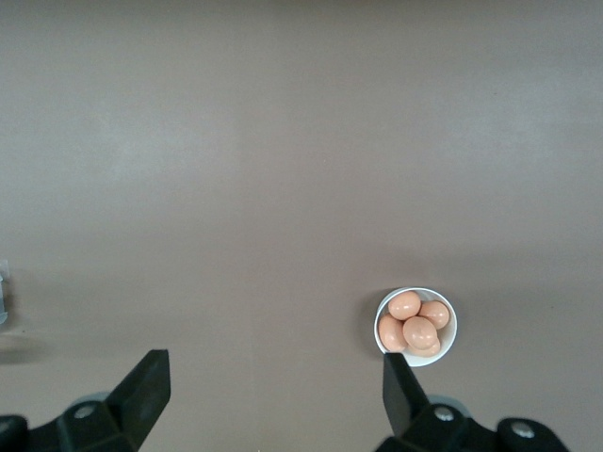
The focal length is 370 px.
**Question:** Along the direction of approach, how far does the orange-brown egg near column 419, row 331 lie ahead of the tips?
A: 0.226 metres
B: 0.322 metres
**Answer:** B

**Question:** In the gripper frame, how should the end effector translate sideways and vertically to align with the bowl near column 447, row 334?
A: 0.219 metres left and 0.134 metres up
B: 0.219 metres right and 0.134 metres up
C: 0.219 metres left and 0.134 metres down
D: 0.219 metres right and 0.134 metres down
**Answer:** D

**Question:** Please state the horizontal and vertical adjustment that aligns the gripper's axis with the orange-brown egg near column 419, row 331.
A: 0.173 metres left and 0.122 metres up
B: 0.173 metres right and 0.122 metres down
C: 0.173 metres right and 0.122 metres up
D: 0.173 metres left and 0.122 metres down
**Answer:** B

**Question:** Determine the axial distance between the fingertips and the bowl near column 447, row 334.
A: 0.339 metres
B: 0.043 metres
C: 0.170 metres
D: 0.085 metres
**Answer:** A

